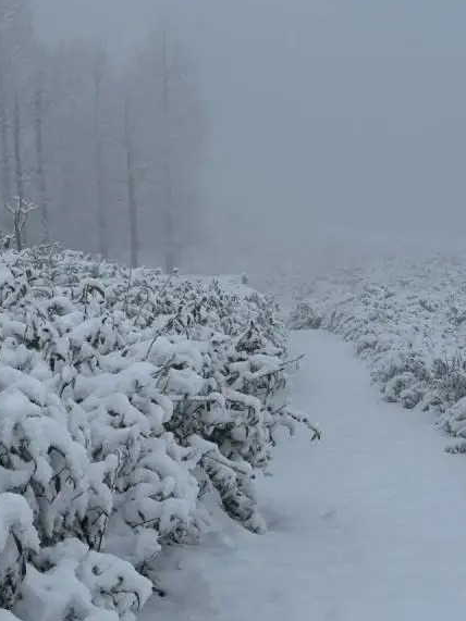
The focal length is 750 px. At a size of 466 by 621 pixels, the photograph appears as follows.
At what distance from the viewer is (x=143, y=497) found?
3.45 metres

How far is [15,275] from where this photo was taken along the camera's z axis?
4.97 m

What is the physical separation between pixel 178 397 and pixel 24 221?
207 inches

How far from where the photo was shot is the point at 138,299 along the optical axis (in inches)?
243

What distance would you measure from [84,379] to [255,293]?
42.1ft

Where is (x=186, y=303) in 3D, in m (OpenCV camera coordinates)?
(-0.39, -0.06, 6.25)

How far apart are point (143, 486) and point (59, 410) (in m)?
0.80

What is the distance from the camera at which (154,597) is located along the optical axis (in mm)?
4103

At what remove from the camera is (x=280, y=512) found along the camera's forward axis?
5878mm

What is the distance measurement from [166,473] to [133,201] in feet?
68.3

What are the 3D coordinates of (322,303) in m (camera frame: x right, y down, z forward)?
(2.82, -0.22, 23.91)

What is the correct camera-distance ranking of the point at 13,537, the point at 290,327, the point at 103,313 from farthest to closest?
the point at 290,327 > the point at 103,313 > the point at 13,537

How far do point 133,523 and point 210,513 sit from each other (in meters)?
1.77

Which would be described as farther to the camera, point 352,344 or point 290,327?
point 290,327

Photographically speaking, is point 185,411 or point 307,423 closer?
point 185,411

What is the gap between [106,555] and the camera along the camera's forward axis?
9.40 ft

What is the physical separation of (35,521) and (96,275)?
453 cm

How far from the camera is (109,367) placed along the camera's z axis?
3.82 meters

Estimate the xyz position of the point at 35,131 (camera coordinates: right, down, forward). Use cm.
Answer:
(-603, -548, 2221)

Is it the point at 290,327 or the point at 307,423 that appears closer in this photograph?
the point at 307,423

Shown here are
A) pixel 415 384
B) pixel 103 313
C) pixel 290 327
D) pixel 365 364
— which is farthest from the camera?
pixel 290 327

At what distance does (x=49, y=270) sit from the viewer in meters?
6.49

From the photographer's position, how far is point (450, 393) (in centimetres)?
1034
